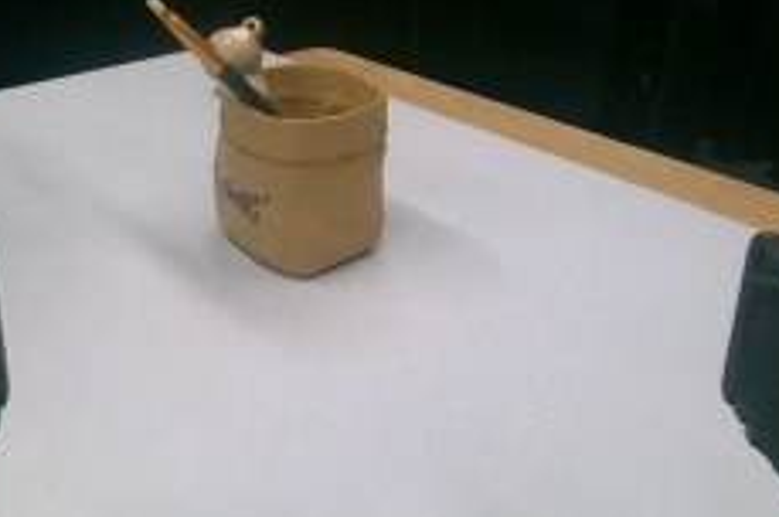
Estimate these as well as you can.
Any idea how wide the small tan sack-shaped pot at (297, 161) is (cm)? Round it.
Best guess: 8 cm.
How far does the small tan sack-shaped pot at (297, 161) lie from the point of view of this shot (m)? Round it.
I'd say 0.31 m.
